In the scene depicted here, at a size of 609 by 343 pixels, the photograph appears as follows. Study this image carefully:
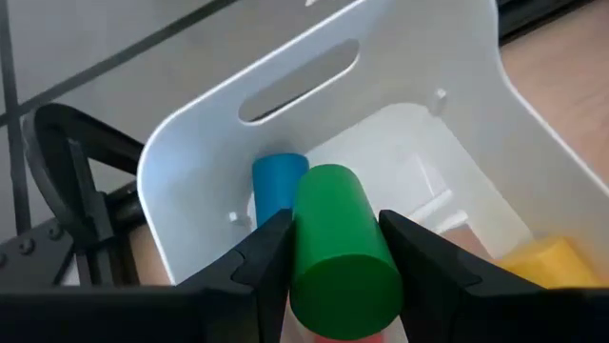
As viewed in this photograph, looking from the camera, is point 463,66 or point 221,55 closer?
point 463,66

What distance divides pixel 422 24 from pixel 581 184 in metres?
0.084

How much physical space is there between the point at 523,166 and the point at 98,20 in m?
1.811

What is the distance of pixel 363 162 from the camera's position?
0.175m

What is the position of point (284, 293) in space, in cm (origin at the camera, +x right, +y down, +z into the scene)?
(-0.6, 3.5, 9.0)

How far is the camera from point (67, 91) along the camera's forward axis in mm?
1332

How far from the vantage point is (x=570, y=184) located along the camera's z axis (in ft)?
0.371

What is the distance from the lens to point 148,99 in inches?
48.41

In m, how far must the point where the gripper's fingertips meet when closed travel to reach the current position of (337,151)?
0.078

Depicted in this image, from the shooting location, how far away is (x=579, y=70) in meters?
0.166

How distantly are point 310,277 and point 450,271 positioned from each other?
0.105ft

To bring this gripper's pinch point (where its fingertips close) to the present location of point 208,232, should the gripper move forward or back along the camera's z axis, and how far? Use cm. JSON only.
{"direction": "forward", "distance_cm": 3.2}

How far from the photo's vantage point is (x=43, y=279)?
7.24 inches

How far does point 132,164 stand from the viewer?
9.16 inches

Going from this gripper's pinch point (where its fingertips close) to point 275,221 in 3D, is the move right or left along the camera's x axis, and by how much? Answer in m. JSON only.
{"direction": "left", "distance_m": 0.020}

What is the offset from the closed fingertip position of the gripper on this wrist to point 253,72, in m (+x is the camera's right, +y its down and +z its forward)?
(-0.030, -0.056, 0.003)

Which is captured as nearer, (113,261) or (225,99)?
(225,99)

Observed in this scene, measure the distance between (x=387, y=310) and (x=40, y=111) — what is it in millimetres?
211

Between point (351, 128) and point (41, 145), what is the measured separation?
173 mm

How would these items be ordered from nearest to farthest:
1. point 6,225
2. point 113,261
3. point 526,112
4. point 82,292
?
point 82,292 < point 526,112 < point 113,261 < point 6,225

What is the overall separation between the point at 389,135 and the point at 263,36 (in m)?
1.169

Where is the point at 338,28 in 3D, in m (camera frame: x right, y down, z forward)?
(0.012, -0.054, 0.113)

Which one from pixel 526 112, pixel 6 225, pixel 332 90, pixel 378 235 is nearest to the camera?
pixel 378 235

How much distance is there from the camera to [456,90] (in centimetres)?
15.0

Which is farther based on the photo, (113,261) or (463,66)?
(113,261)

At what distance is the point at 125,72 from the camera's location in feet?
4.254

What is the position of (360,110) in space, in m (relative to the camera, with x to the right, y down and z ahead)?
(0.029, -0.036, 0.171)
